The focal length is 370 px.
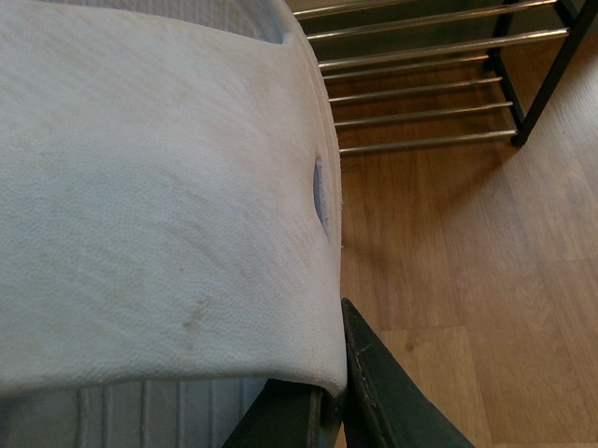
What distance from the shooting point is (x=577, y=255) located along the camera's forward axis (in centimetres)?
50.5

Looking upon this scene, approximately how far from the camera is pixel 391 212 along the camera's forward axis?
577mm

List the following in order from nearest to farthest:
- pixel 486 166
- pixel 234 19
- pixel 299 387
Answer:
1. pixel 299 387
2. pixel 234 19
3. pixel 486 166

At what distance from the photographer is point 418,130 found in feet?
2.10

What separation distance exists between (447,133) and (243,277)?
647 mm

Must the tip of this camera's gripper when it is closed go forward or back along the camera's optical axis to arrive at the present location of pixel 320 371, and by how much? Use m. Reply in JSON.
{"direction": "back", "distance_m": 0.035}

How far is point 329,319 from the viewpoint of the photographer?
0.237ft

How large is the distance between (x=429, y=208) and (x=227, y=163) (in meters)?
0.55

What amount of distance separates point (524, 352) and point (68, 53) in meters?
0.54

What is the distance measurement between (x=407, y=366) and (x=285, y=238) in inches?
18.25

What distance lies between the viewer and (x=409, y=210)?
1.886 feet

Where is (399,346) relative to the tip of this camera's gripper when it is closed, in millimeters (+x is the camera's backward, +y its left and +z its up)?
(-383, -123, -132)

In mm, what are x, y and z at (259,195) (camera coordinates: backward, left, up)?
(-64, 7, 6)

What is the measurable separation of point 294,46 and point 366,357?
2.94 inches

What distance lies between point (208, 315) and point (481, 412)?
48.7 cm

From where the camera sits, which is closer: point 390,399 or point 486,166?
point 390,399

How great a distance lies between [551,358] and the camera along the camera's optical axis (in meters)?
0.45

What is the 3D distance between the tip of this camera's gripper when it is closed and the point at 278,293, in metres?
0.04

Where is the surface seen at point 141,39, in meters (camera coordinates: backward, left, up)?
(-0.069, 0.029, 0.035)

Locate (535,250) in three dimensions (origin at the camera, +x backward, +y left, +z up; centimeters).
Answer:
(-51.6, -33.0, -3.1)

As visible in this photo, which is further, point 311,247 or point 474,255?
point 474,255

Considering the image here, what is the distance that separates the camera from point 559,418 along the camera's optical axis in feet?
1.38

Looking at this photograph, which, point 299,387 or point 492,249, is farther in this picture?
point 492,249

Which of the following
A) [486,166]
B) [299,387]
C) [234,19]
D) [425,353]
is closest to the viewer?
[299,387]

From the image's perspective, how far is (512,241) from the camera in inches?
20.76

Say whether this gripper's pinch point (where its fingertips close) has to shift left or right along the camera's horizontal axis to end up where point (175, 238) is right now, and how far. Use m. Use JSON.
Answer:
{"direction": "left", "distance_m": 0.027}

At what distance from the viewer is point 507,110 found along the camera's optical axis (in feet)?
2.08
